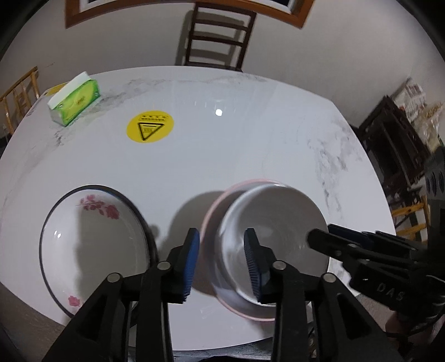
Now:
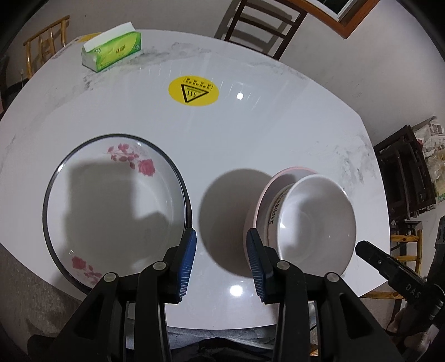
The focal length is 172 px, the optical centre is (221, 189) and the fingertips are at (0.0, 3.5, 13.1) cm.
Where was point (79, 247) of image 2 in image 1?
[72, 287]
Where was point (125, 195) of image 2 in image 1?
[101, 238]
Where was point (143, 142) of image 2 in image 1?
[105, 190]
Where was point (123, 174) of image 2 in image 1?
[96, 220]
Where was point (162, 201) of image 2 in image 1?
[129, 240]
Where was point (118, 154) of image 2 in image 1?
[88, 204]
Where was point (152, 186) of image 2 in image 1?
[120, 228]
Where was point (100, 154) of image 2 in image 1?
[74, 206]
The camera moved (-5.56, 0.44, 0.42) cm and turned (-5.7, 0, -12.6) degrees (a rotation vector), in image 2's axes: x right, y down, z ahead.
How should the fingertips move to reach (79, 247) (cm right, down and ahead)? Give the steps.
Match in image 1: (72, 287)
Lens distortion: too large to triangulate
Depth by eye ≈ 14.0 cm
Right of the camera ≈ -16.7 cm
Down from the camera ≈ 6.7 cm
From the fingertips = (right, down, depth) − fingertips = (-16.7, 6.7, 14.0) − (0.0, 3.5, 13.1) = (-16.7, 3.2, 0.9) cm
Between the fingers? no
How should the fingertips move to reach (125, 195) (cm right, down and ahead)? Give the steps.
Match in image 1: (101, 238)
Lens distortion: too large to triangulate
Depth by eye ≈ 18.7 cm
Right of the camera ≈ -11.9 cm
Down from the camera ≈ 0.7 cm
From the fingertips = (right, down, depth) − fingertips = (-11.9, 0.7, 18.7) − (0.0, 3.5, 13.1) = (-11.9, -2.8, 5.6) cm
Between the fingers? no
